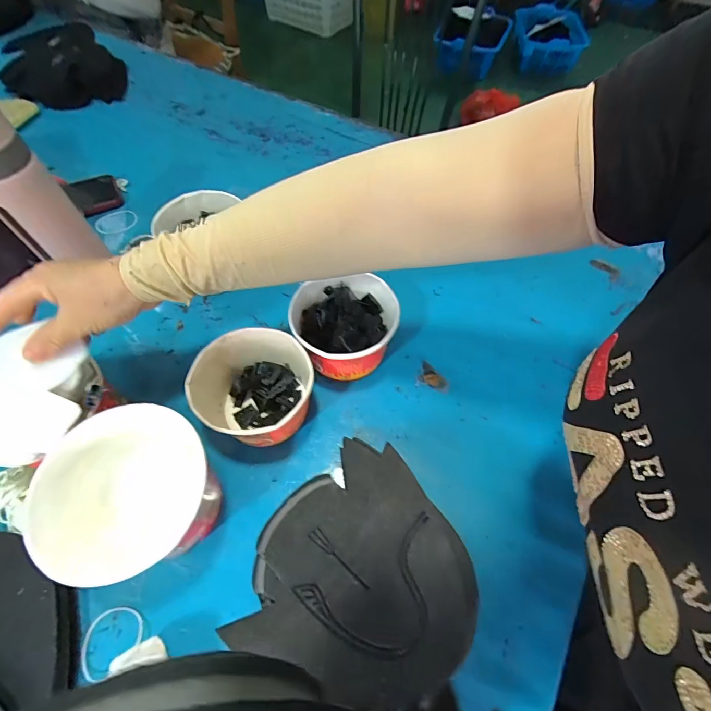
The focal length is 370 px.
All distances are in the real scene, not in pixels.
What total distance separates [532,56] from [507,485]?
2494 millimetres

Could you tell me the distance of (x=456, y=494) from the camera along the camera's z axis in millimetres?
393

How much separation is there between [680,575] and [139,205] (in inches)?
29.11

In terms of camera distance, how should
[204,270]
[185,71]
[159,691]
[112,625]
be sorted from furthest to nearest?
[185,71]
[112,625]
[204,270]
[159,691]

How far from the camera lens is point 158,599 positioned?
1.130 ft

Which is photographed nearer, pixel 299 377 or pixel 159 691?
pixel 159 691

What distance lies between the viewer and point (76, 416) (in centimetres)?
32.1

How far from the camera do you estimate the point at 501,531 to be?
14.68 inches

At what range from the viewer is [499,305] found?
522 millimetres

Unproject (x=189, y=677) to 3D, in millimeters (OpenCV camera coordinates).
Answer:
(-49, 95, 109)

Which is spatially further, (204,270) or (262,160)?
(262,160)

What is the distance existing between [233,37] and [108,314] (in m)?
1.53

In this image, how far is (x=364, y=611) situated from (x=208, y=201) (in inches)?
20.11

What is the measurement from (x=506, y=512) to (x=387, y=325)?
0.795ft

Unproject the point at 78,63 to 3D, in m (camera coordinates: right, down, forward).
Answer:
(-0.537, -0.566, 0.719)

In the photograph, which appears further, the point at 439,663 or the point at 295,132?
the point at 295,132

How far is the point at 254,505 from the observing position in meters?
0.39

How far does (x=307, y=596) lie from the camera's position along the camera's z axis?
12.33 inches

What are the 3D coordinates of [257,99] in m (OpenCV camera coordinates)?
(-0.196, -0.513, 0.742)

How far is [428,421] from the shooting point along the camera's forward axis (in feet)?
1.43

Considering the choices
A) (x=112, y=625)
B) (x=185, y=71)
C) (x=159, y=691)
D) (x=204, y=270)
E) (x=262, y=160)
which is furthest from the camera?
(x=185, y=71)

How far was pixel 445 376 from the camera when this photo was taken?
467 mm

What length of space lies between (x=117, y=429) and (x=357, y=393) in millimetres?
246
